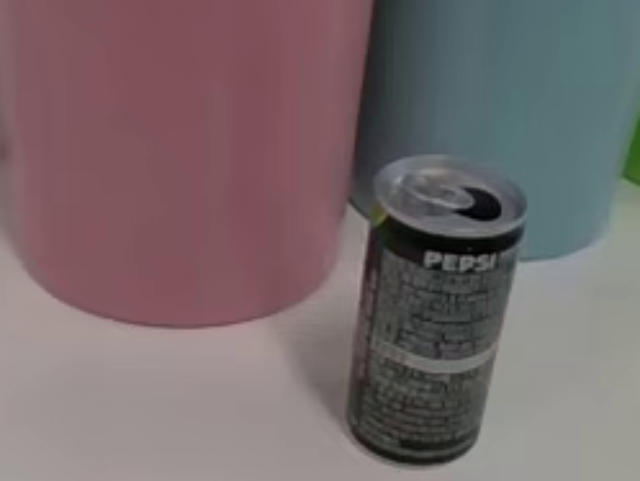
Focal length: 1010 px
the can physical width	0.05 m.
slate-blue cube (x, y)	No slate-blue cube in this image.
